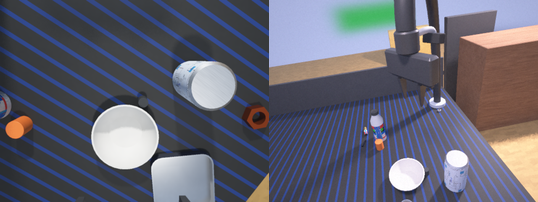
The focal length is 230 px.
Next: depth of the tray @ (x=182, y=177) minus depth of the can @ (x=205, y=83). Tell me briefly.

Something like 152 mm.

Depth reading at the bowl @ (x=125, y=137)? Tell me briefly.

That's 436 mm.

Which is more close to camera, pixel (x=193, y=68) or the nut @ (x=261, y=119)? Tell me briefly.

Pixel (x=193, y=68) is the nearer one.

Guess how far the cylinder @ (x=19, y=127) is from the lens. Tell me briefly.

394 mm.

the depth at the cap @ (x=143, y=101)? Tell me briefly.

Estimated at 403 mm.

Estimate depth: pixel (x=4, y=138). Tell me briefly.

Close to 437 mm.

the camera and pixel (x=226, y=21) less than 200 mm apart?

no

